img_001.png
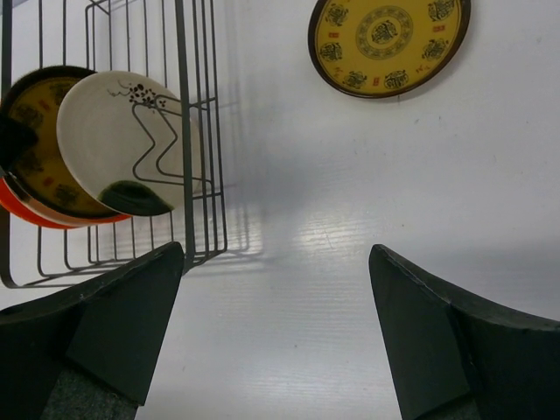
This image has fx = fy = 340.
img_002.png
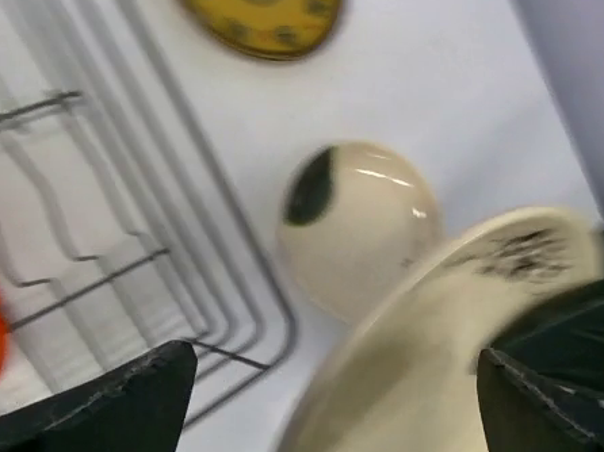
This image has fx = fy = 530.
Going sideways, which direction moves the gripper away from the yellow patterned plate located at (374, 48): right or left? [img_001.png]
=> left
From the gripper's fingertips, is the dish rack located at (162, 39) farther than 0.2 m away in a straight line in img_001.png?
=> yes
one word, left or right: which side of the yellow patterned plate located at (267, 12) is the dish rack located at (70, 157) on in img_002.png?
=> left
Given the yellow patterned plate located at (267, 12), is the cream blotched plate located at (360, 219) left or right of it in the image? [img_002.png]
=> right
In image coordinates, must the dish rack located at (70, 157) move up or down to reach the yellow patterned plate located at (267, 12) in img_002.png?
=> up
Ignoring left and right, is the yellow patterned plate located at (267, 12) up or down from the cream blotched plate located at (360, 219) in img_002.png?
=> up
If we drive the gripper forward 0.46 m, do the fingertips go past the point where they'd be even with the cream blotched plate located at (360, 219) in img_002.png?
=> yes
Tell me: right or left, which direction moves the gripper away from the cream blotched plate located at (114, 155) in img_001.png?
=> right
